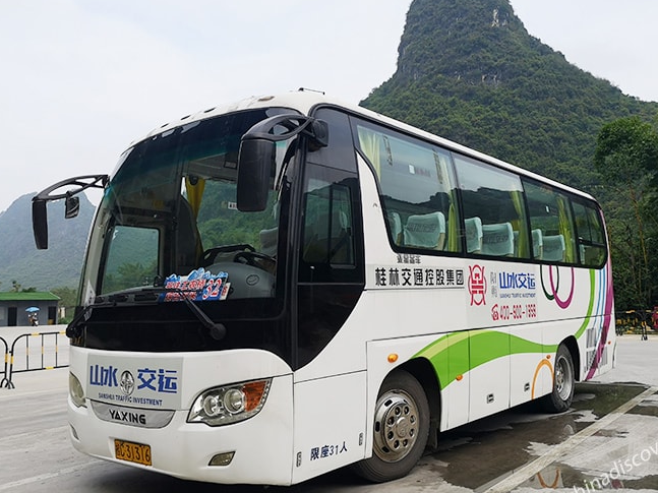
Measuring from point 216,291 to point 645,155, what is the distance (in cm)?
3031

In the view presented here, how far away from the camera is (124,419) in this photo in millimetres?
4219

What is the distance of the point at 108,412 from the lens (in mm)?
4358

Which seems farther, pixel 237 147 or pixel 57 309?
pixel 57 309

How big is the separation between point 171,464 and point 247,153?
2.05m

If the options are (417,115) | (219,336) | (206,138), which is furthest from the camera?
(417,115)

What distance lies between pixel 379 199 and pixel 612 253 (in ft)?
98.1

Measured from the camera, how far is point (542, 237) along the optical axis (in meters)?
7.85

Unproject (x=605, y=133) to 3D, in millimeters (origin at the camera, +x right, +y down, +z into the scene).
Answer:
(14620, -5969, 31954)

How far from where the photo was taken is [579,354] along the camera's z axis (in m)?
8.67

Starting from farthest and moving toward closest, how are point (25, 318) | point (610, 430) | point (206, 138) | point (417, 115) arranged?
point (417, 115) > point (25, 318) > point (610, 430) > point (206, 138)

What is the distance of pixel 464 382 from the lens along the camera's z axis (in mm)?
5858

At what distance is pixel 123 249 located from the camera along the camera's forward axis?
478cm

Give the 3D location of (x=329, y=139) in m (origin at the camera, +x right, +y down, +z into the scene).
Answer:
(0.00, -0.81, 4.62)

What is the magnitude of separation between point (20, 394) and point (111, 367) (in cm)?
858

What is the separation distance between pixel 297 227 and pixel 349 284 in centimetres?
67

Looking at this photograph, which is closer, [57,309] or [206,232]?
[206,232]

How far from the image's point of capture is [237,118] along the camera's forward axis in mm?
4557

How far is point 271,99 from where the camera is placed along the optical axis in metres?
4.63

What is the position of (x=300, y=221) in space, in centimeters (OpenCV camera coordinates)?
(-20, -18, 424)

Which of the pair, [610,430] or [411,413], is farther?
[610,430]

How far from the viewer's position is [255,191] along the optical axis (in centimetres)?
367

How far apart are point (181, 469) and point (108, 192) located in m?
2.42
